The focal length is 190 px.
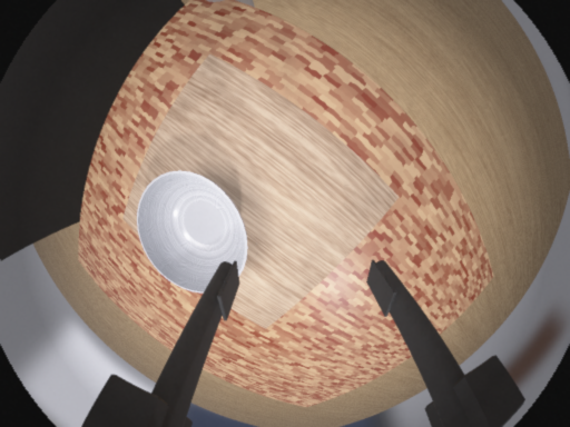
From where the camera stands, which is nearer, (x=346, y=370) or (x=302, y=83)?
(x=302, y=83)

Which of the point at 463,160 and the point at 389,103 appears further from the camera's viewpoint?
the point at 463,160

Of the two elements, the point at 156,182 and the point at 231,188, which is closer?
the point at 156,182

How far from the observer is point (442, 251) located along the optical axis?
302 mm

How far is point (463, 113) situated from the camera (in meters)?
0.83

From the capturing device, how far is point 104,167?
291 millimetres

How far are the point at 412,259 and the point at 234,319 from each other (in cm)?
38.4

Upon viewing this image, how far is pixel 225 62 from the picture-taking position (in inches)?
9.25

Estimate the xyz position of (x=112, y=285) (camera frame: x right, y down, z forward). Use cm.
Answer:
(-50.4, 21.0, 38.5)

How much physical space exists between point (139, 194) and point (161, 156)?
0.09 metres

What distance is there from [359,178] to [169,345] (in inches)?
26.70

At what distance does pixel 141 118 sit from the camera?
0.26m

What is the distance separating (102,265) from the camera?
36.8 cm

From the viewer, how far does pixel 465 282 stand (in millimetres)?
322

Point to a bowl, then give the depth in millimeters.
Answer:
(189, 229), 310 millimeters

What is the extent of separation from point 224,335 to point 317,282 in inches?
10.65

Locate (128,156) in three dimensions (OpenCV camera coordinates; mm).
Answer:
(-306, -112, 283)

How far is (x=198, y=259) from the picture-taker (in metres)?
0.31
